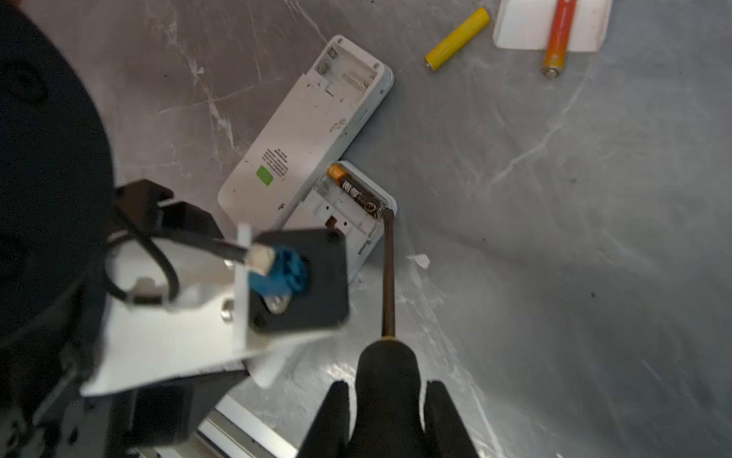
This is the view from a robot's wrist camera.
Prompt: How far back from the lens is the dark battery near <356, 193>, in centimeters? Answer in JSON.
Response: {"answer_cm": 20.7}

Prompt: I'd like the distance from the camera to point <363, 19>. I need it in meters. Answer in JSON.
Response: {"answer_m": 0.236}

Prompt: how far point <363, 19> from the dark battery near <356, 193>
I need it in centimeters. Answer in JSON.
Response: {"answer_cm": 12.3}

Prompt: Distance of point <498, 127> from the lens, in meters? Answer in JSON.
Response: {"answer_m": 0.187}

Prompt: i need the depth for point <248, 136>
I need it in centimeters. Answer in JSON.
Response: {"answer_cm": 26.4}

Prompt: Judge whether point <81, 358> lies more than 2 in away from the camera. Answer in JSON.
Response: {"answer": true}

